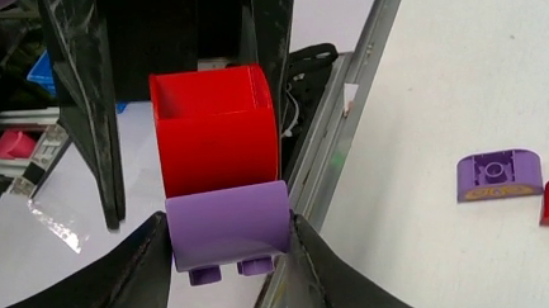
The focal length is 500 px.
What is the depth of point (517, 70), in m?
0.45
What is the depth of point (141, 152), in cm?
71.6
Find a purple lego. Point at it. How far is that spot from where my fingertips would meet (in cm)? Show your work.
Where the fingertips would meet: at (231, 222), depth ≈ 14.9 cm
Purple lego: at (510, 173), depth ≈ 39.0 cm
Ahead = object depth − fingertip depth = 39.0 − 14.9 = 24.1 cm
Right of the fingertips ≈ 21.0 cm
Down from the fingertips ≈ -1.2 cm
Distance = √(ahead² + right² + down²) = √(24.1² + 21.0² + (-1.2)²) = 32.0 cm
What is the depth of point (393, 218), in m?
0.44
